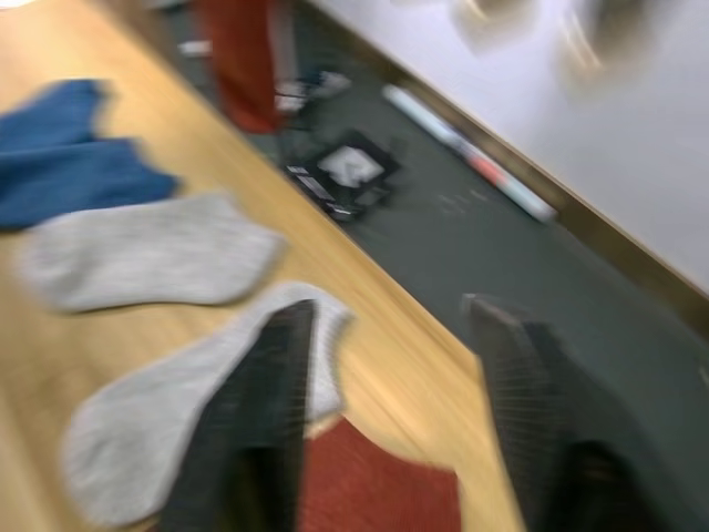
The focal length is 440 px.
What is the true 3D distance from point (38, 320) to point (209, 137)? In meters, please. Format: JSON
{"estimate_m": 0.203}

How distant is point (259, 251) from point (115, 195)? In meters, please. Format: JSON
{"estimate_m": 0.134}

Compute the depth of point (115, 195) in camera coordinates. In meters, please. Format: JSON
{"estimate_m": 0.348}

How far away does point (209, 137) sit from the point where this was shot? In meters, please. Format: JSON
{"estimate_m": 0.396}

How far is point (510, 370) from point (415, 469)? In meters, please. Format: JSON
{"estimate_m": 0.191}

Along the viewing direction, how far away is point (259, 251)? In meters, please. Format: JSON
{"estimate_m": 0.324}

